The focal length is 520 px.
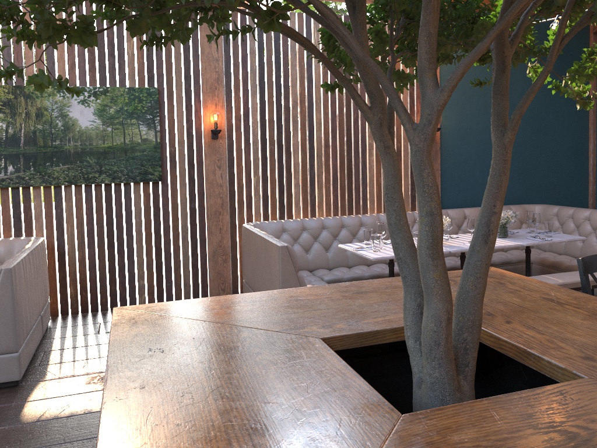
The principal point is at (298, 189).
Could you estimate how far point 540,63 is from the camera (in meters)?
7.08

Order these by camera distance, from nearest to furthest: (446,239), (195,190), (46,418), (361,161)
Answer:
(46,418)
(446,239)
(195,190)
(361,161)

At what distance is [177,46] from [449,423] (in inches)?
203

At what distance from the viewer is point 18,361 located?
362 cm

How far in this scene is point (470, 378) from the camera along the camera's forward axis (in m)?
1.43

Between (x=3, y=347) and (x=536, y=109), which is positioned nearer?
(x=3, y=347)

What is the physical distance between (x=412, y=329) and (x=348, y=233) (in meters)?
4.54

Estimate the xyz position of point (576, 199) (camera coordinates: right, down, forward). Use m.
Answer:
(3.98, 0.14, 7.39)

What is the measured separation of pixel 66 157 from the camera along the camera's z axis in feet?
17.0

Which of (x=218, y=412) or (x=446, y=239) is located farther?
(x=446, y=239)

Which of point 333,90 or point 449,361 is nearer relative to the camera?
point 449,361

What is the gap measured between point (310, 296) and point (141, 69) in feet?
13.5

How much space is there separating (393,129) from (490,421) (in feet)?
2.76

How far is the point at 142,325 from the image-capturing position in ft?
5.86

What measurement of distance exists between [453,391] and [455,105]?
19.0 ft

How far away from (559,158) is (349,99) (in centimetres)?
332

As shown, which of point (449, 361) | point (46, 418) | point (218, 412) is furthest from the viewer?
point (46, 418)

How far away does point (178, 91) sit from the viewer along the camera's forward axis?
18.3 ft

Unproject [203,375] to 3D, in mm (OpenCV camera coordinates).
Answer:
(-249, 489, 1356)

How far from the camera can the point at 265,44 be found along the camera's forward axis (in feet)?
19.2

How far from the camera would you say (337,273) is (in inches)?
219

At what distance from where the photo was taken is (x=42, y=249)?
15.7 feet

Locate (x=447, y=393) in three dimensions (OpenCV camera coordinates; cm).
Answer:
(39, 54, 136)
